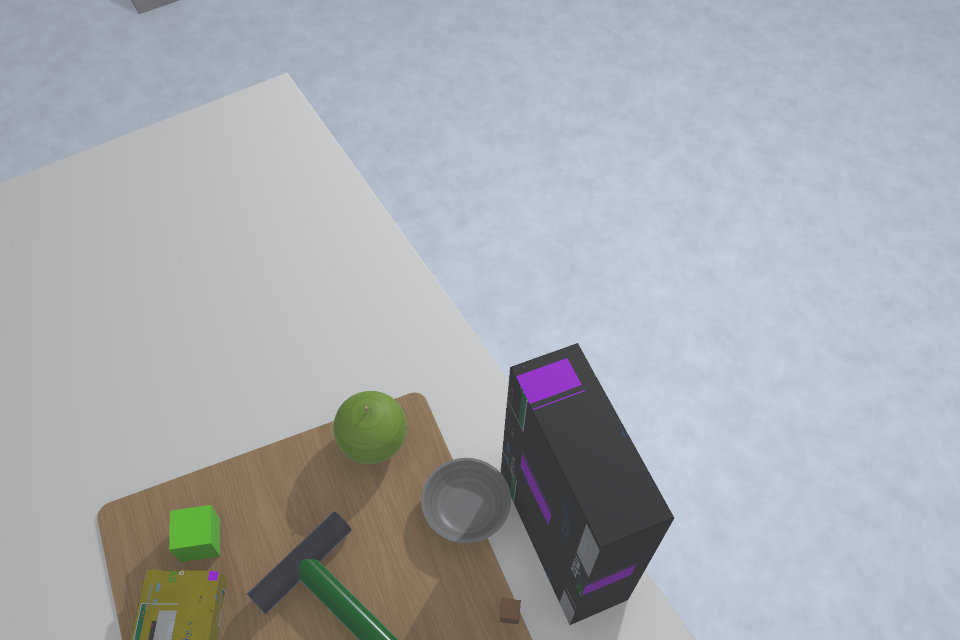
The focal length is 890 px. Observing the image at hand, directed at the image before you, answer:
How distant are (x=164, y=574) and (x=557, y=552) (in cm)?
36.8

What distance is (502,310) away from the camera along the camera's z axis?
2101 mm

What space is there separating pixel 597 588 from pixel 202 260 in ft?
2.005

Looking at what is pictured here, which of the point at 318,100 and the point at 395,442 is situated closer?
the point at 395,442

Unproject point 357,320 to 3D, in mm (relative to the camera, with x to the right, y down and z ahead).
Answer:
(-141, 1, 1029)

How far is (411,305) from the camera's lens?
1.041m

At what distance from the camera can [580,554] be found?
2.361 feet

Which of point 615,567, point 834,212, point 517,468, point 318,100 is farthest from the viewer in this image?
point 318,100

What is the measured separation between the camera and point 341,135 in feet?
7.864

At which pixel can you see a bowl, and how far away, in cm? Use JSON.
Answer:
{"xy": [466, 500], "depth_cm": 90.6}

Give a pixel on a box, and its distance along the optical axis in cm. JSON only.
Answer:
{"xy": [579, 483], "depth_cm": 68.5}

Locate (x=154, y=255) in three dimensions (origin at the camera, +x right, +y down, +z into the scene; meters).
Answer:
(-0.392, -0.078, 1.074)

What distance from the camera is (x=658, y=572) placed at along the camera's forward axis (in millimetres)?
1771

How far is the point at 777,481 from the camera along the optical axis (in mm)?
1880

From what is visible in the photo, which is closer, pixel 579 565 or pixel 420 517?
pixel 579 565

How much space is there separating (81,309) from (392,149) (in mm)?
1431

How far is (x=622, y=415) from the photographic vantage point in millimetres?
1957

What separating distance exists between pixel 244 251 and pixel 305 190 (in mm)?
116

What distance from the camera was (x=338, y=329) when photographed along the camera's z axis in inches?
40.23
